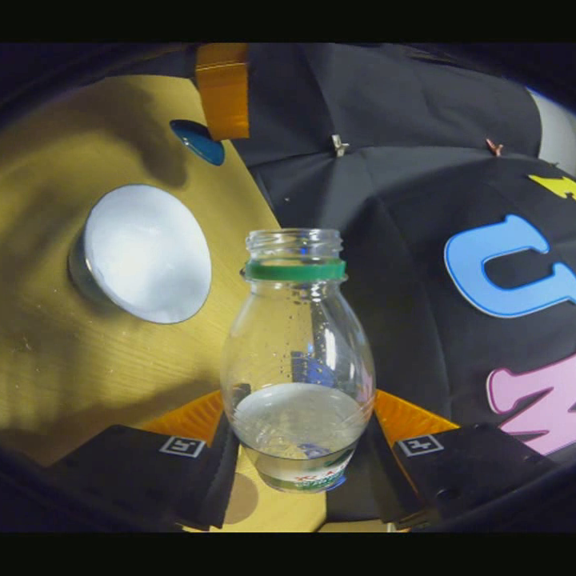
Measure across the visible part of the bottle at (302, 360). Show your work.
Physical size ≈ 6.1 cm
Opposite edges: (223, 360), (372, 360)
Size in the image = 372 − 223 = 149 px
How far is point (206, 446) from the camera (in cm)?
7.7
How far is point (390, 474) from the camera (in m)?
0.06
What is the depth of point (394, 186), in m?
0.46
